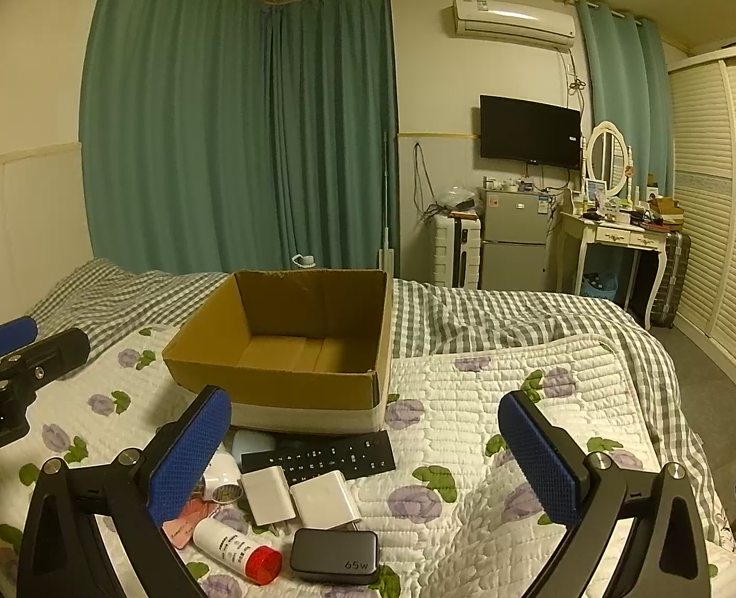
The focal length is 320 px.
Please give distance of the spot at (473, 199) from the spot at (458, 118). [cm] Approx. 64.7 centimeters.
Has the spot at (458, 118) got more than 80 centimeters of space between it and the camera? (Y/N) Y.
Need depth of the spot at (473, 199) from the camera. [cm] Approx. 170.5 centimeters.
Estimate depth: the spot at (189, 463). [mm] Approx. 71 millimeters.
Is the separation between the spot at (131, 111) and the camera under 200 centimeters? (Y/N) Y.
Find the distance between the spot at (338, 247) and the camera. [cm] Approx. 238.8 centimeters.
